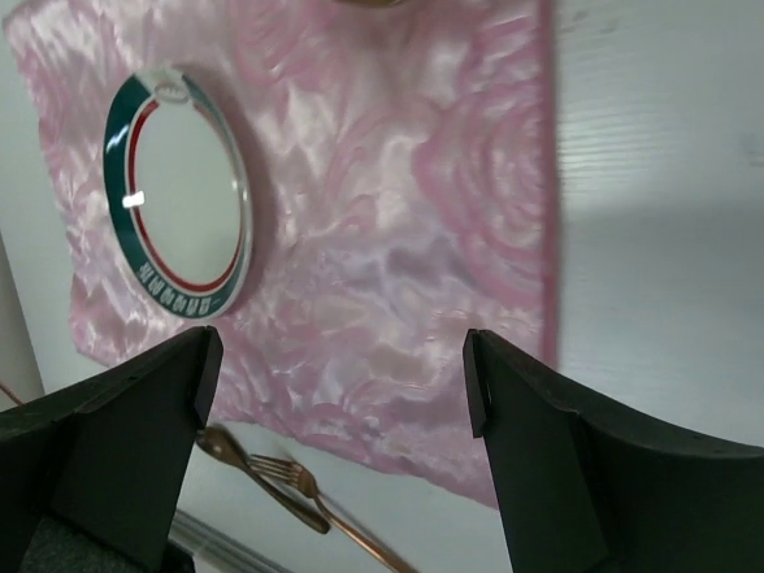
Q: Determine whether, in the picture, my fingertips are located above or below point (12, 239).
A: below
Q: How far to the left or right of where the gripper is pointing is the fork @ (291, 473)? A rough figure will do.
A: left: 0.05 m
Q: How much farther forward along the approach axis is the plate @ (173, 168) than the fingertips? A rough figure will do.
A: 0.25 m
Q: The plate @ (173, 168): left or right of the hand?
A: left
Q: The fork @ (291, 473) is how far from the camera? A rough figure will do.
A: 0.42 m
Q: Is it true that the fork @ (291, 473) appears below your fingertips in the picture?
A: yes
